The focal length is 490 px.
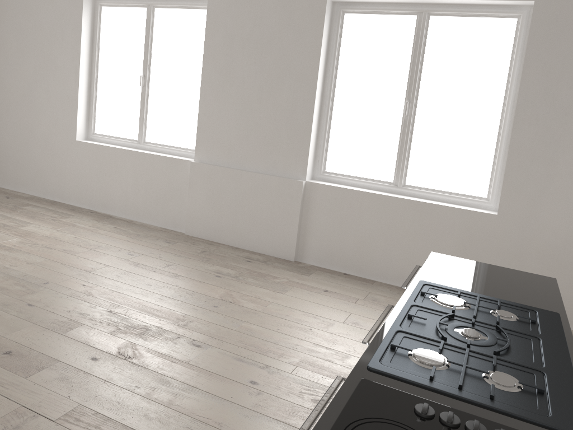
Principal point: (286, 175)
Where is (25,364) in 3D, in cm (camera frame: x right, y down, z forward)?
(-143, 103, 270)

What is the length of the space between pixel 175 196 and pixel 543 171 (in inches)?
147

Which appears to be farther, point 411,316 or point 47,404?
point 47,404

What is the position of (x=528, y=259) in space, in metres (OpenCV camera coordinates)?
(2.03, 0.71, 4.16)

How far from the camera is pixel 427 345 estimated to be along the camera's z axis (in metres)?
1.49

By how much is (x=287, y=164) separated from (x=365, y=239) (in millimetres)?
1069

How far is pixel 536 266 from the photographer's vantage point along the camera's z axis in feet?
13.6

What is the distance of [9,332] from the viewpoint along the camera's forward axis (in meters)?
3.02

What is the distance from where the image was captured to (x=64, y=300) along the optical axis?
3529 mm

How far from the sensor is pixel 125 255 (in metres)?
4.64

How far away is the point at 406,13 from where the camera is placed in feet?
15.0

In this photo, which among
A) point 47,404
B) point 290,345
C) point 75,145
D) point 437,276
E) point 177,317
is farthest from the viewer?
point 75,145

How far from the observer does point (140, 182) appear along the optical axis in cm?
582

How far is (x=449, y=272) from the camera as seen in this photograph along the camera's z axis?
224 cm

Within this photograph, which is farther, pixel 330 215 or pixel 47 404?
pixel 330 215

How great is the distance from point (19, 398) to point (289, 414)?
1326mm

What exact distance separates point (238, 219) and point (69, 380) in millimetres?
2772

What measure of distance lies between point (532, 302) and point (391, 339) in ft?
2.69

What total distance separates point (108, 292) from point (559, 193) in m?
3.66

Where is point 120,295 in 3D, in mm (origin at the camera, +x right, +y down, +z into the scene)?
(-1254, 903, 3727)

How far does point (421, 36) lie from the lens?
178 inches

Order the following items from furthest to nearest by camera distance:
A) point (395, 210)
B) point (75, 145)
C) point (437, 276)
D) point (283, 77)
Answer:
point (75, 145)
point (283, 77)
point (395, 210)
point (437, 276)

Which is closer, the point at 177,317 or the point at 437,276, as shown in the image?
the point at 437,276
